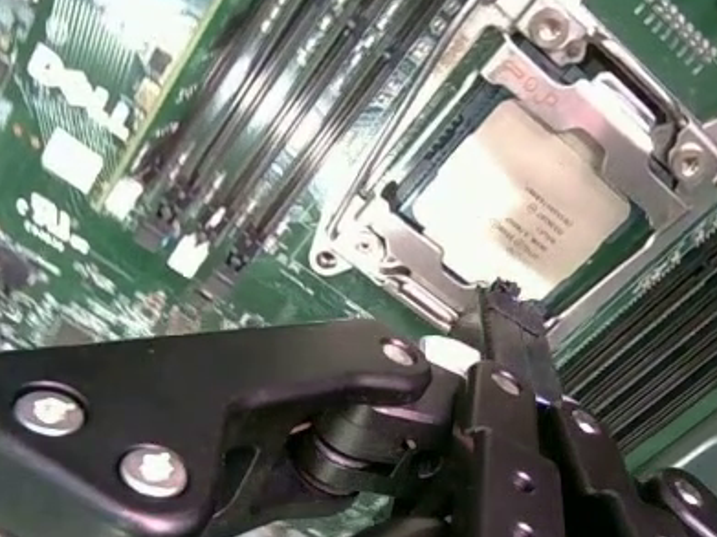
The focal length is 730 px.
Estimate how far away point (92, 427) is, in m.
0.071
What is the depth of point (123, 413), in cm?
7.5
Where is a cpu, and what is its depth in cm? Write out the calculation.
Location: (525, 215)
Edge pixels: (457, 272), (575, 149)
Size in pixels = sqrt((575 - 457)**2 + (272 - 149)**2) = 170 px
Physical size ~ 4.3 cm
Distance = focal length * physical size / size in pixels = 730 * 4.3 / 170 = 18.5 cm
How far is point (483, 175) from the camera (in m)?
0.175
